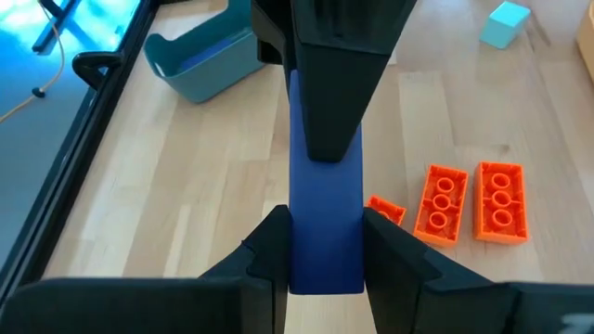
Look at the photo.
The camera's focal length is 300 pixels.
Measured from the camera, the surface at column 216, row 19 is 39.3 centimeters away.
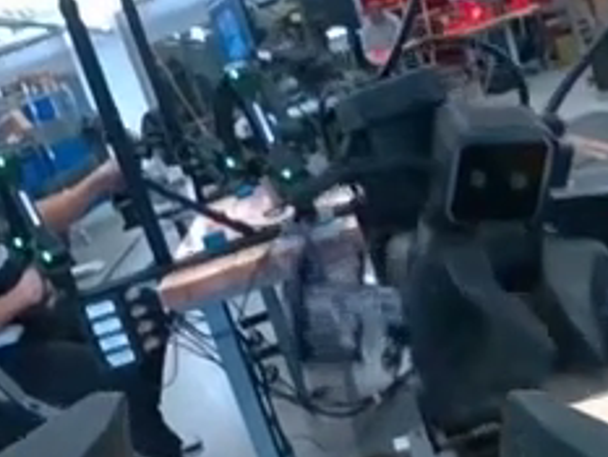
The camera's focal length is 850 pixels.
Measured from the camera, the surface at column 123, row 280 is 198.6 centimeters away.
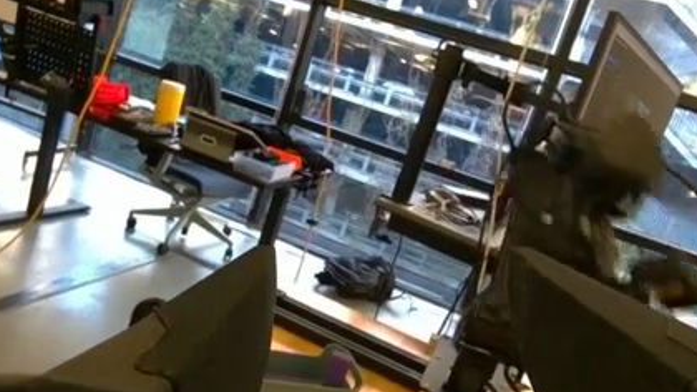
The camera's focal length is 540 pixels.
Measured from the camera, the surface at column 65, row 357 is 191.3 centimeters away.
